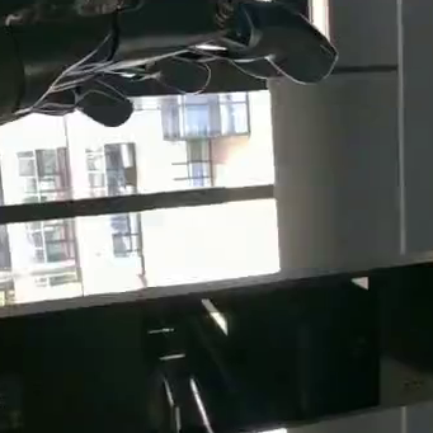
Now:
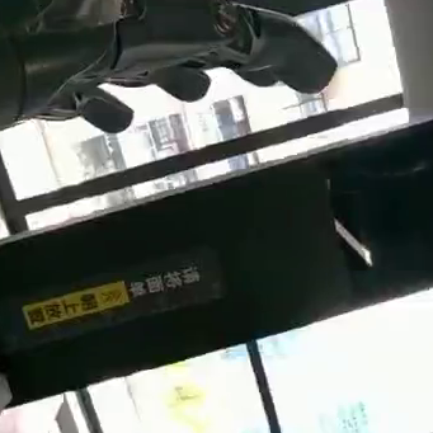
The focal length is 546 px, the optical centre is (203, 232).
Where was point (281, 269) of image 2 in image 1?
[85, 406]
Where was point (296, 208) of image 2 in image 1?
[109, 349]
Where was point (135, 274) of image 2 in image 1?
out of view
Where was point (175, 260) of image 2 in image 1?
out of view
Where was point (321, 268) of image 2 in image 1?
[125, 410]
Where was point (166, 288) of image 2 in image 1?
out of view
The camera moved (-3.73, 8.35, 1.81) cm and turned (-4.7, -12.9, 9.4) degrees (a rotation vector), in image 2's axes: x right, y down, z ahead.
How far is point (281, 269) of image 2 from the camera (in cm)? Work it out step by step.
Match in image 1: (85, 406)
Lens distortion: small
Corrected for the turn = (85, 406) rotated by (4.7, 12.9, -9.4) degrees = (236, 362)
Parallax in y = 362 - 269 = 93 px
Pixels from centre = 362 - 232 = 130 px
Depth = (focal length * move down - pixels from centre * move ahead) / parallax = (546 * 8.35 - 130 * 1.81) / 93 = (4559.1 - 235.3) / 93 = 4323.8 / 93 = 46.5 cm
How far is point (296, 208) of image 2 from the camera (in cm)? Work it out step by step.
Match in image 1: (109, 349)
Lens distortion: small
Corrected for the turn = (109, 349) rotated by (4.7, 12.9, -9.4) degrees = (249, 305)
Parallax in y = 305 - 208 = 97 px
Pixels from centre = 305 - 232 = 73 px
Depth = (focal length * move down - pixels from centre * move ahead) / parallax = (546 * 8.35 - 73 * 1.81) / 97 = (4559.1 - 132.13) / 97 = 4426.97 / 97 = 45.6 cm
